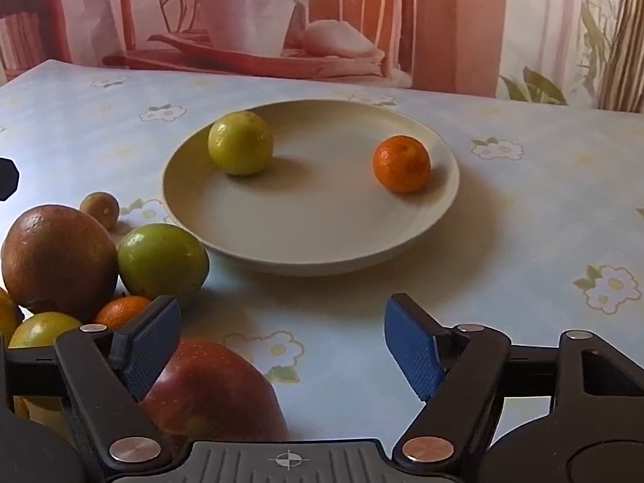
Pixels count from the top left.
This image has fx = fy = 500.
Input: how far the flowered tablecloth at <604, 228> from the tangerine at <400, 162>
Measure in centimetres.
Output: 15.1
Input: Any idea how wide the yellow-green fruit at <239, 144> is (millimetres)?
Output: 47
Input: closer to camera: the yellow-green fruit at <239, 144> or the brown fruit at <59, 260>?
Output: brown fruit
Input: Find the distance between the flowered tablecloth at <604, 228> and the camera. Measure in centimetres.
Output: 28.7
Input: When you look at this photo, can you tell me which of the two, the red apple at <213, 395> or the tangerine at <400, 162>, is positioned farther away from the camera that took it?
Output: tangerine
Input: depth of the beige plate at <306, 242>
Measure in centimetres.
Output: 29.7
